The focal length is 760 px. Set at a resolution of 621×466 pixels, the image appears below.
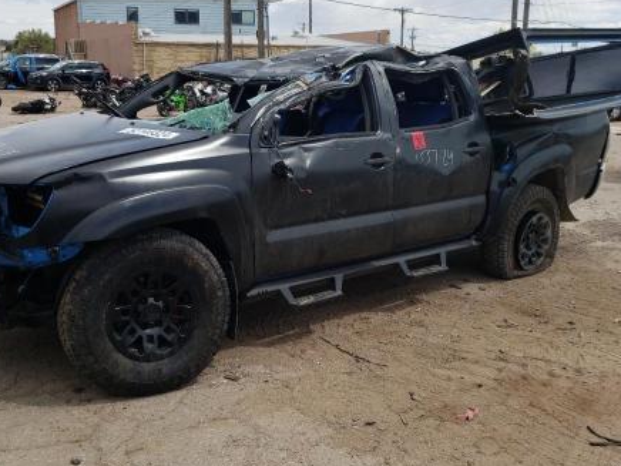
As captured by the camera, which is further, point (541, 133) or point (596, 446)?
point (541, 133)

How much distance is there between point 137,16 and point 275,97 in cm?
5224

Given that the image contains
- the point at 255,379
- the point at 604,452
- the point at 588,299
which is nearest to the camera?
the point at 604,452

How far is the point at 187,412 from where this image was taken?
381cm

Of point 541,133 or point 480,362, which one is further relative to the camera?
point 541,133

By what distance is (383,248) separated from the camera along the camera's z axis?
5.09 m

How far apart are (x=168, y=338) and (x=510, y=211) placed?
3.17 m

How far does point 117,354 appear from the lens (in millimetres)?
3804

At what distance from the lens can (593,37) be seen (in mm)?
6483

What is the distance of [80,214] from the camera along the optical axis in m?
3.63

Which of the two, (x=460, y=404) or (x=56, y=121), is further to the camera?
(x=56, y=121)

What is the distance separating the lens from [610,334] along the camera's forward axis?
5110mm

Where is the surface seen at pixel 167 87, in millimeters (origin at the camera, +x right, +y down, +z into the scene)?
(-1107, -1124, 5782)

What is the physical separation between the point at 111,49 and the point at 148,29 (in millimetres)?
6972

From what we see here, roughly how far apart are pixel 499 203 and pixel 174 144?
287 cm

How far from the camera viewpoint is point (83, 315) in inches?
145

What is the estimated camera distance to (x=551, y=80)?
7.27 metres

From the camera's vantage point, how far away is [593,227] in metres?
8.43

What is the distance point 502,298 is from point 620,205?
469 cm

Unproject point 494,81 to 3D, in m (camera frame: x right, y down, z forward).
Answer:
(1.66, -1.36, 6.86)

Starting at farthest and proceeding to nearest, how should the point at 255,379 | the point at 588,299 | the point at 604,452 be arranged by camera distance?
the point at 588,299
the point at 255,379
the point at 604,452

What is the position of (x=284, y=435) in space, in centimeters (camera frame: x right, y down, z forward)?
(-13, 96, 361)

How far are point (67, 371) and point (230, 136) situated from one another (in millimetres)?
1610
